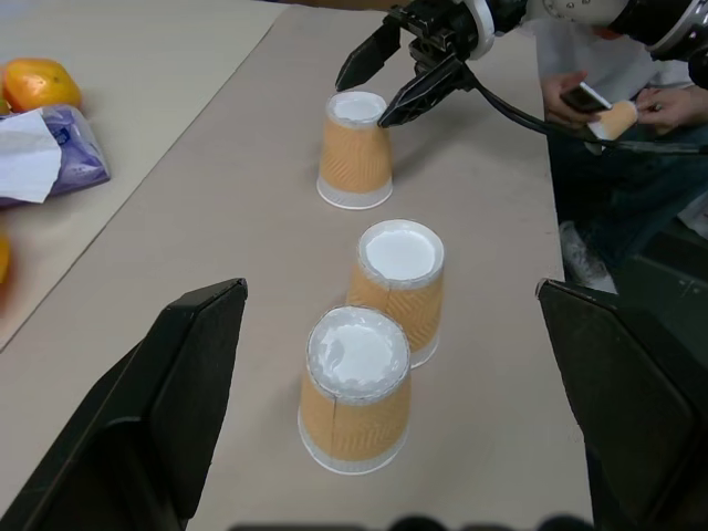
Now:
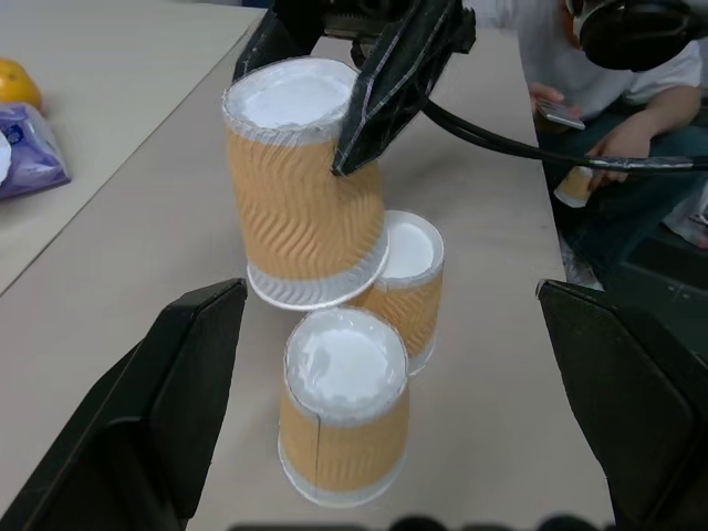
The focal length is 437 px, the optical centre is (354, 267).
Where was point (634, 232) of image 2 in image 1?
[646, 227]
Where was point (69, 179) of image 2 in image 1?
[109, 177]
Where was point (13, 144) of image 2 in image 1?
[61, 145]
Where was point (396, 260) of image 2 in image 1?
[399, 264]
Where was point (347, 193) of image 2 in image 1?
moved
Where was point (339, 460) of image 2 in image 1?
[350, 434]
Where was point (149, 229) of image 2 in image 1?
[183, 225]
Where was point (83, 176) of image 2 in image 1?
[122, 174]
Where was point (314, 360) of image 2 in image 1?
[331, 350]
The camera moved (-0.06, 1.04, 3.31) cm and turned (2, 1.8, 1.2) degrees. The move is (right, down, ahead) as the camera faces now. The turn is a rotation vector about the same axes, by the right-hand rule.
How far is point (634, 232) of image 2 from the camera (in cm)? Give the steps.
Match in image 1: (646, 227)
Lens distortion: small
Corrected for the turn = (646, 227) rotated by (-2, -1.8, -1.2) degrees = (625, 237)
Parallax in x = 625 − 634 = -9 px, too small to triangulate
Estimated depth ≈ 109.7 cm
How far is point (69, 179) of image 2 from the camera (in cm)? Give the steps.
Match in image 1: (109, 177)
Lens distortion: small
Corrected for the turn = (109, 177) rotated by (-2, -1.8, -1.2) degrees = (91, 197)
Parallax in x = 91 − 69 = 22 px
Pixels from centre = 91 − 354 = -263 px
Depth = (focal length × move right − pixels from centre × move ahead) / parallax = (437 × (-0.06) − (-263) × 3.31) / 22 = (-26.22 − (-870.53)) / 22 = 844.31 / 22 = 38.4 cm
